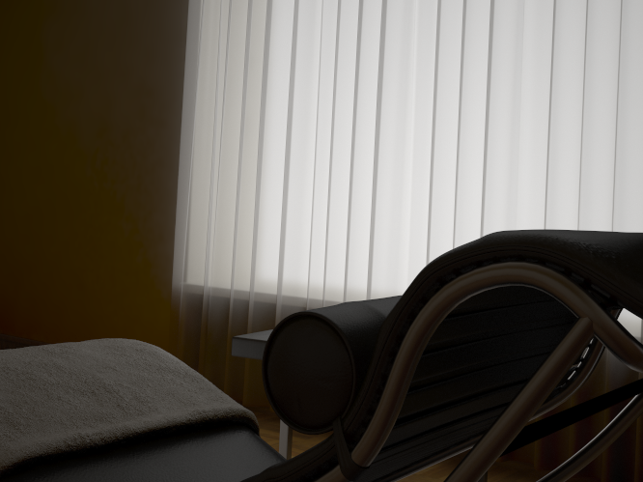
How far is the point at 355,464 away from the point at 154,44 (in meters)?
3.39

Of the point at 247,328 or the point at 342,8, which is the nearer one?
the point at 342,8

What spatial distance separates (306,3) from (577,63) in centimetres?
114

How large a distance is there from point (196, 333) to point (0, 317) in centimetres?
156

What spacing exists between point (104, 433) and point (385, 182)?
1751 millimetres

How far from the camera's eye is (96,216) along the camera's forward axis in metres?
4.21

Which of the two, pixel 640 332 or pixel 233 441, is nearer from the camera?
pixel 233 441

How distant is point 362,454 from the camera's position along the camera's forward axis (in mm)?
853

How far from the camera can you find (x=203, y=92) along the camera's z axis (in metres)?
3.63

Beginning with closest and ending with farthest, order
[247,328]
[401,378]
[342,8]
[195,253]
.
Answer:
[401,378], [342,8], [247,328], [195,253]

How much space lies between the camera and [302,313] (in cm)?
92

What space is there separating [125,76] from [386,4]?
157 cm

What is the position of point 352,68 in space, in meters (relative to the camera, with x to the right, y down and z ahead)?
(0.12, -0.65, 3.16)

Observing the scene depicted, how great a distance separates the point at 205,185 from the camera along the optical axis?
11.9 feet

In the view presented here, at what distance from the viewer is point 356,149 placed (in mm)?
3102

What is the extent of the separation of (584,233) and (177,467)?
0.94m

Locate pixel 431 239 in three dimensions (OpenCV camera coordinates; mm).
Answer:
(376, -7, 2908)

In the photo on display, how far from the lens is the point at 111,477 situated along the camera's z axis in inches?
55.7

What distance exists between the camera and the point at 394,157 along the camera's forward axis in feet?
9.88

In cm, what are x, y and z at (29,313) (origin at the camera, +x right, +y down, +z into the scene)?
(-150, 37, 453)

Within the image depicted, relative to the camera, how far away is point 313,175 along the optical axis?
330 cm

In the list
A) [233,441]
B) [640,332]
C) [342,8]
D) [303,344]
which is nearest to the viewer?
[303,344]

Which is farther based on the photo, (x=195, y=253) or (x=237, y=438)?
(x=195, y=253)
